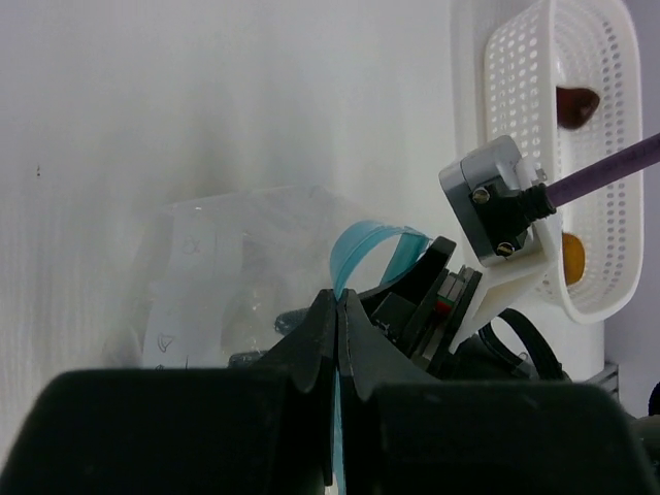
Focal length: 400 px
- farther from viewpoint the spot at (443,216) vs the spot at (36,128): The spot at (443,216).
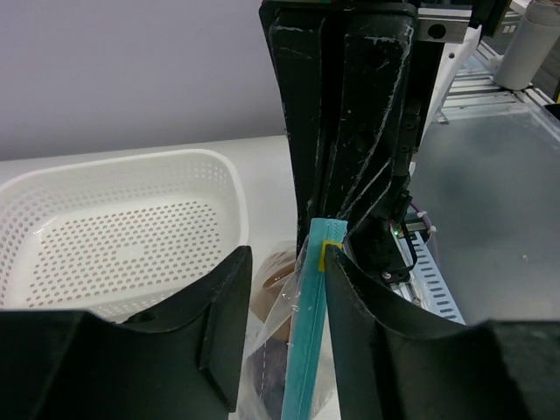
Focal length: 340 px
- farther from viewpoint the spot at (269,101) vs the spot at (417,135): The spot at (269,101).
